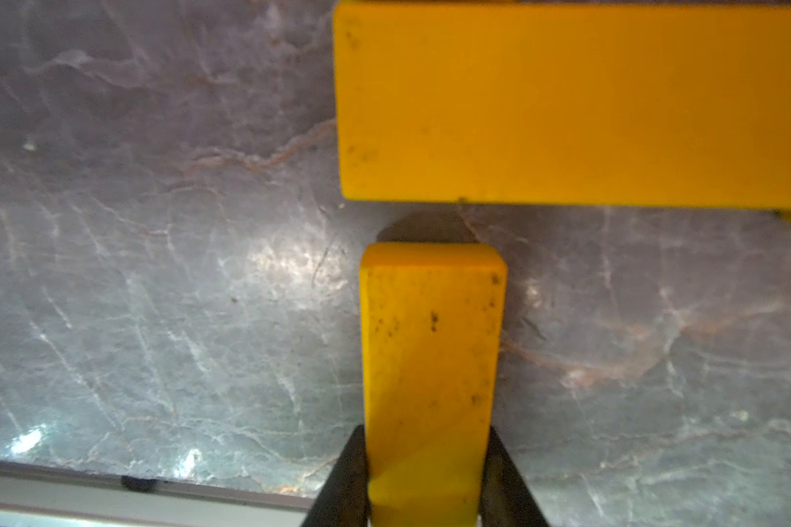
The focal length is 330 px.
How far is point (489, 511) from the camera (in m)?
0.077
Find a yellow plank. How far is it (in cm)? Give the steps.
Location: (437, 401)
Edges: (364, 400), (491, 400)
Span in pixels = 491 - 364 = 127 px
Actual span ≈ 2.7 cm
Depth = focal length * actual span / span in pixels = 330 * 2.7 / 127 = 7.0 cm
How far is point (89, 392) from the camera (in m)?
0.097
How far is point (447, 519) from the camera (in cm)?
8.0
